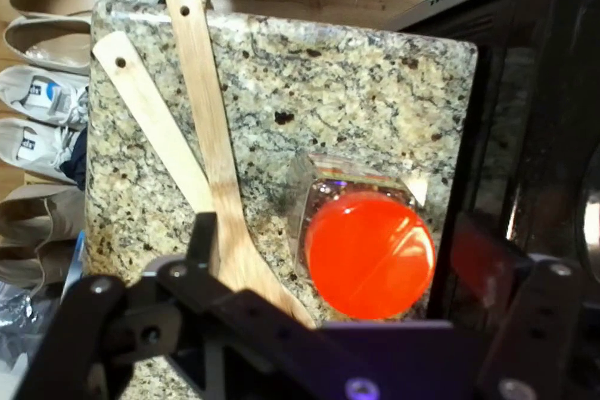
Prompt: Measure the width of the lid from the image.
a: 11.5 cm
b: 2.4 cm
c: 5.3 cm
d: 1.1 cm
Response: c

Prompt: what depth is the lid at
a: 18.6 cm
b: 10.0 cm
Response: a

